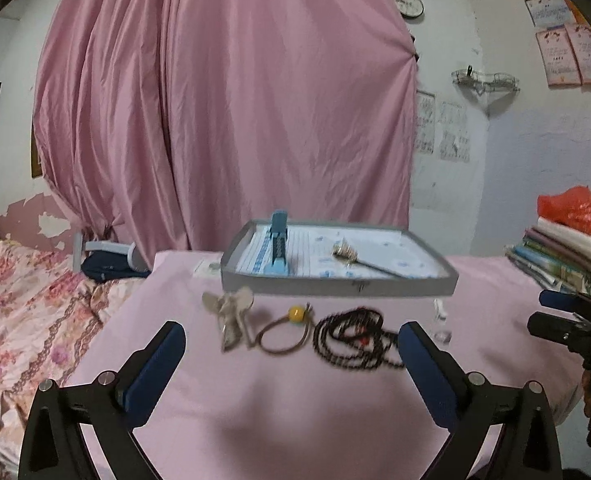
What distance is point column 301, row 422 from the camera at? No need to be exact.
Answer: About 0.15 m.
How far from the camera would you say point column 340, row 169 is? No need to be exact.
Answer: About 0.88 m.
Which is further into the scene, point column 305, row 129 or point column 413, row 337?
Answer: Point column 305, row 129.
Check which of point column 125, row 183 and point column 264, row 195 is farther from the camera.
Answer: Point column 264, row 195.
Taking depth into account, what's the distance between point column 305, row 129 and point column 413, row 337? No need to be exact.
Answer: About 0.86 m.
